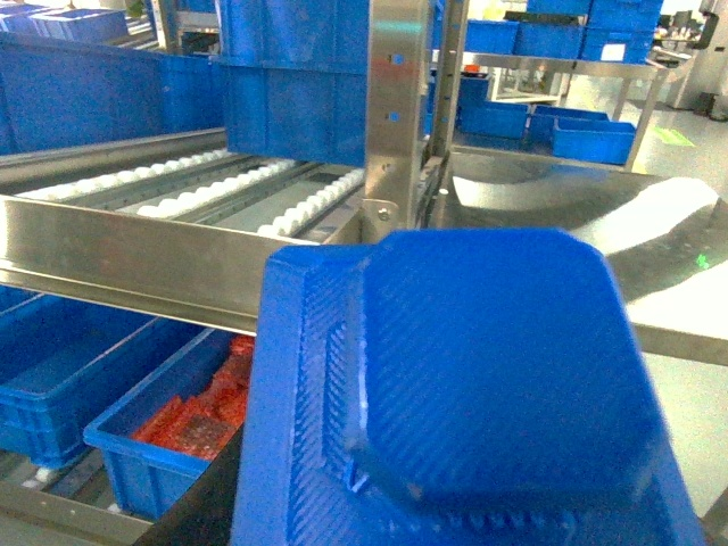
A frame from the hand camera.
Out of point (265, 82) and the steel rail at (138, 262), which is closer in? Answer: The steel rail at (138, 262)
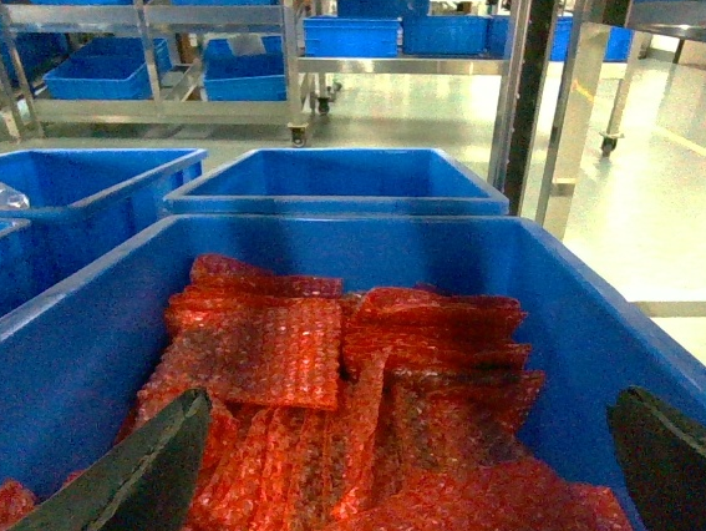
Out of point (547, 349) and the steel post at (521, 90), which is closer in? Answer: Point (547, 349)
